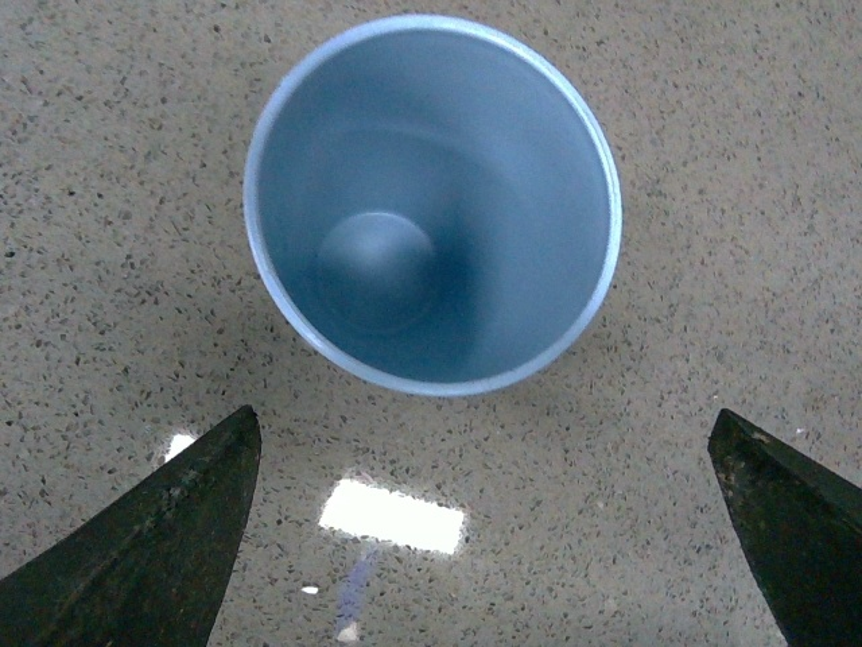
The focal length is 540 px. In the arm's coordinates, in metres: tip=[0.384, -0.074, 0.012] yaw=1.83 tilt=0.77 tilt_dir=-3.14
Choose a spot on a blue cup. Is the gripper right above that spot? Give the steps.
Blue cup: pixel (433, 201)
Spot straight below the gripper: (380, 438)
Offset right in the image ~ 0.008 m
Offset up in the image ~ 0.082 m
Image right, in the arm's axes = (cos(yaw), sin(yaw)) = (cos(1.83), sin(1.83)) = (-0.256, 0.967)
Image up, in the arm's axes = (-sin(yaw), cos(yaw)) = (-0.967, -0.256)
Move = offset right * image right + offset up * image up = 0.008 * (-0.256, 0.967) + 0.082 * (-0.967, -0.256) = (-0.081, -0.013) m
Target = tip + move = (0.384, -0.074) + (-0.081, -0.013) = (0.303, -0.087) m
Distance to move = sqrt((-0.081)**2 + (-0.013)**2) = 0.082 m
Lined up (within 0.02 m)? 0.082 >= 0.02, so no
